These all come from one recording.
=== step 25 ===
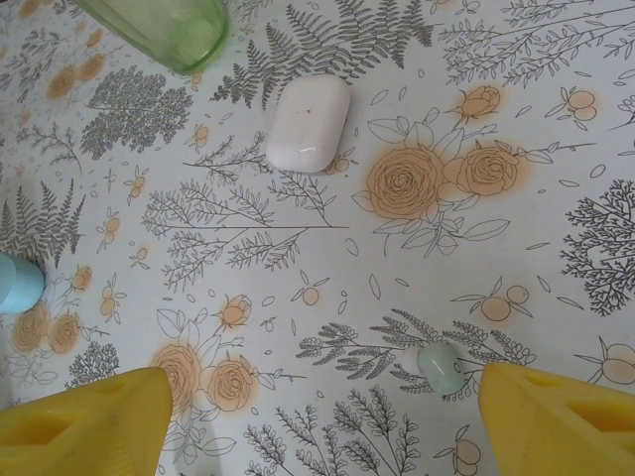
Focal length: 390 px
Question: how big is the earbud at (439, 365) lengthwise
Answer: 2.6 cm, roughly.

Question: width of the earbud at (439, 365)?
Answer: Close to 1.8 cm.

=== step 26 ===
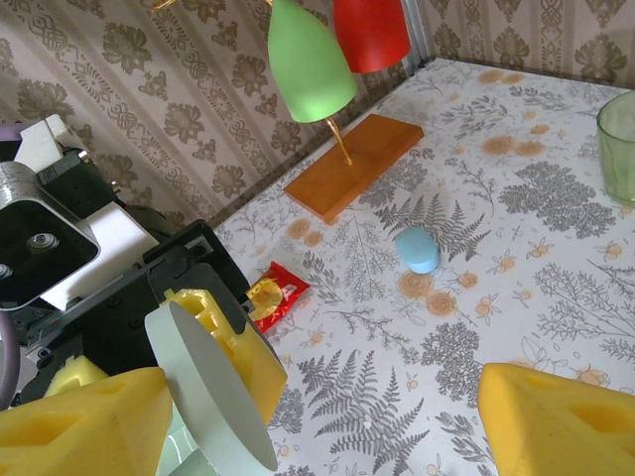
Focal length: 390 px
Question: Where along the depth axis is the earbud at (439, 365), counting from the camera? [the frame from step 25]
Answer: Looks like 16.4 cm.

